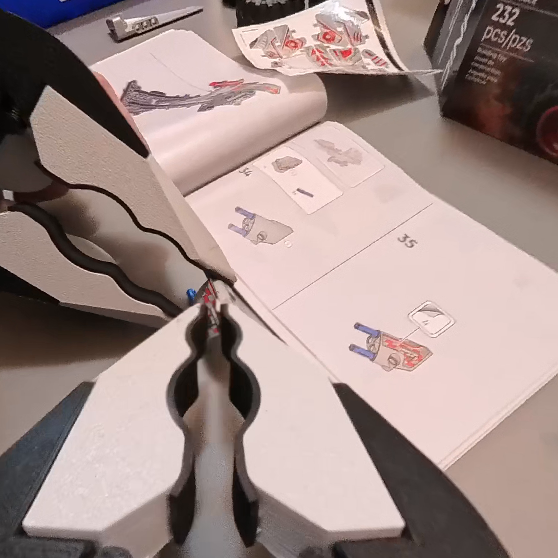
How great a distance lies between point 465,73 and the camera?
278 mm

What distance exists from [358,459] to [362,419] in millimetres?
12

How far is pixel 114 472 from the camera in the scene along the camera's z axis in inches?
2.51

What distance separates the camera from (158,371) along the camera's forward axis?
9.1cm

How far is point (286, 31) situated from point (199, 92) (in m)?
0.09

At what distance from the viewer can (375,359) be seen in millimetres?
185

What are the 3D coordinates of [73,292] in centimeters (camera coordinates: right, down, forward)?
(-8.7, 0.6, 15.7)

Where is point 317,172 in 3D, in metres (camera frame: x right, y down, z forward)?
(0.021, -0.061, 0.258)

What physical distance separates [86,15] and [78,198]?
0.26 m

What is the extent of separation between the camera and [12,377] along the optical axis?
16.9cm

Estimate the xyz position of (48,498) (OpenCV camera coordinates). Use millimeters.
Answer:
(-39, 37, 57)

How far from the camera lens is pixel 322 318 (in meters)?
0.20

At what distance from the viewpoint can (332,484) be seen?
0.07 metres

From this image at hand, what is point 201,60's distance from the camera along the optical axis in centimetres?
34.4

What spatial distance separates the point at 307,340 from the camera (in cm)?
18.9
